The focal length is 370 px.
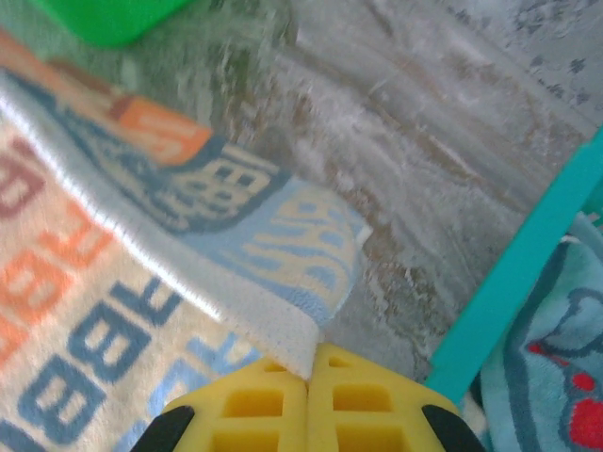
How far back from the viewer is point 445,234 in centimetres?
27.2

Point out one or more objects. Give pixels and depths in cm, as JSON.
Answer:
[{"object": "towel", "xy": [142, 283], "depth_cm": 23.6}]

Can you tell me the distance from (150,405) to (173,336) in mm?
40

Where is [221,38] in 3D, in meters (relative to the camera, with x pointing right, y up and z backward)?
(-0.068, 0.158, -0.307)

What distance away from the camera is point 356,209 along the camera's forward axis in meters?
0.27

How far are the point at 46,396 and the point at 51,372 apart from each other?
13 millimetres

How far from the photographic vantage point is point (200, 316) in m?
0.23

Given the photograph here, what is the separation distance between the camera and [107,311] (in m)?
0.23

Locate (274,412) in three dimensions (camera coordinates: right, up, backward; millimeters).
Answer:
(-6, -37, -72)

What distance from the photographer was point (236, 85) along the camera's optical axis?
0.29 meters

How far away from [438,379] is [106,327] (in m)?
0.19

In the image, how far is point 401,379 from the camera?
0.07m

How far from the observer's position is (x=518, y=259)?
0.512 ft

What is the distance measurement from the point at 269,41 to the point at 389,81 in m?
0.11

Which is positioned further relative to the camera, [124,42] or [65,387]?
[124,42]

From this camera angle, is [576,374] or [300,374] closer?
[300,374]

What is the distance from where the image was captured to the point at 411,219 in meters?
0.27

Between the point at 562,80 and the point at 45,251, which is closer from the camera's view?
the point at 45,251
